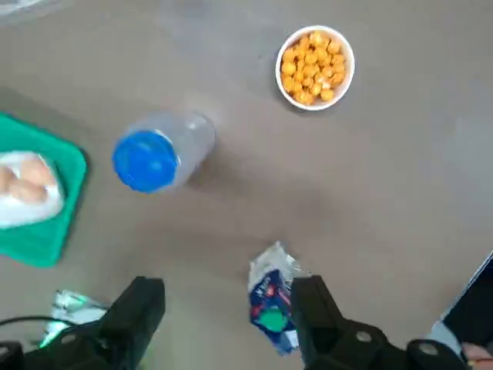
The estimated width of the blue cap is 6 cm.
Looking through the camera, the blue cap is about 30 cm away.
